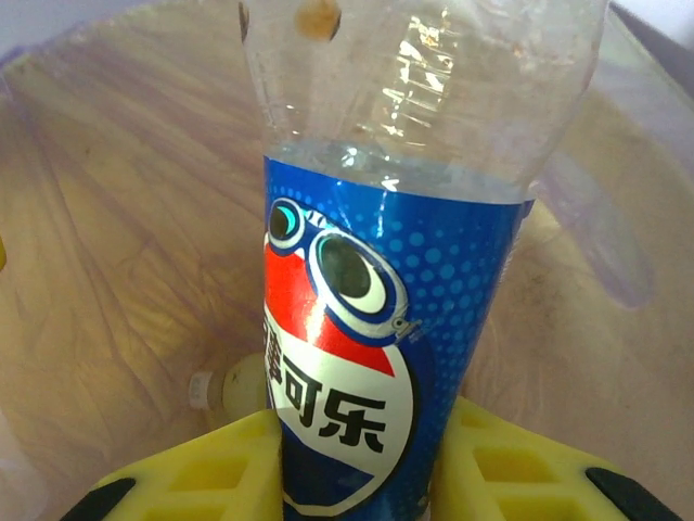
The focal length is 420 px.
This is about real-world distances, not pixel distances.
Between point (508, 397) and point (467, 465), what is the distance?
207 mm

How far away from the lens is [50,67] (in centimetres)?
14.9

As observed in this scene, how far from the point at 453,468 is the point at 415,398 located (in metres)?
0.012

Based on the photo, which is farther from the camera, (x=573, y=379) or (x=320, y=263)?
(x=573, y=379)

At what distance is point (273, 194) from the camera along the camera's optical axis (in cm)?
6.9

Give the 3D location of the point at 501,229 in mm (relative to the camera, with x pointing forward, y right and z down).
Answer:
(62, 22, -5)

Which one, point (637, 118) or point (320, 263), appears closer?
point (320, 263)

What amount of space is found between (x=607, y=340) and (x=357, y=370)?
0.142 m

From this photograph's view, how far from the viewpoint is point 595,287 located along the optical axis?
166mm

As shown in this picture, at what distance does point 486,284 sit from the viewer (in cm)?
6.6

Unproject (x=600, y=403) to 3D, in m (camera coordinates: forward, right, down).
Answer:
(0.170, 0.101, 0.058)

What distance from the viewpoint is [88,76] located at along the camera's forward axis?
15.6 cm

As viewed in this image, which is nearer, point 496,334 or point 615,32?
point 496,334

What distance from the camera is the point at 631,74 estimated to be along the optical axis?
15.51 inches

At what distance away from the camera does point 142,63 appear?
0.524 feet

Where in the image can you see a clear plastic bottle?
(363,327)

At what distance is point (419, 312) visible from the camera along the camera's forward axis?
6.3 cm
